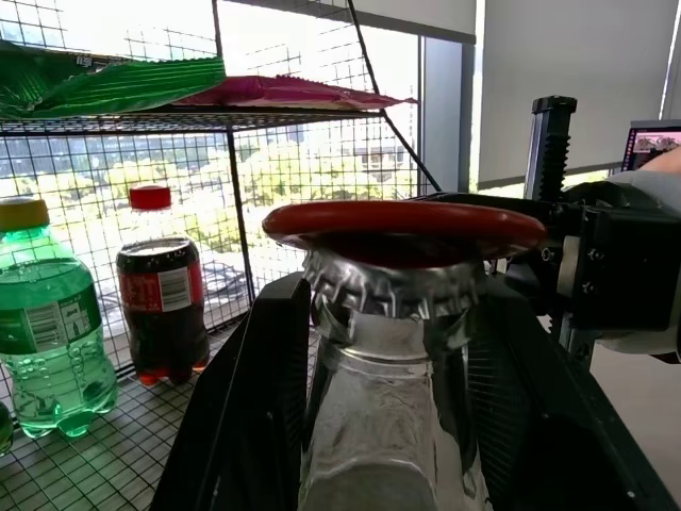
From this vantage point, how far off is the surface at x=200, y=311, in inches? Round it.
14 inches
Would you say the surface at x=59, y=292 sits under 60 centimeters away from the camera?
Yep
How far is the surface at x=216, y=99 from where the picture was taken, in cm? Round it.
22 centimeters
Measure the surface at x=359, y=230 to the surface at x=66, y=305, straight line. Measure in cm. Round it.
27 centimeters
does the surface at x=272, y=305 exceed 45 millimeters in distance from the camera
Yep
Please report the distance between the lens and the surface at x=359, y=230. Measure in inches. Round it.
3 inches
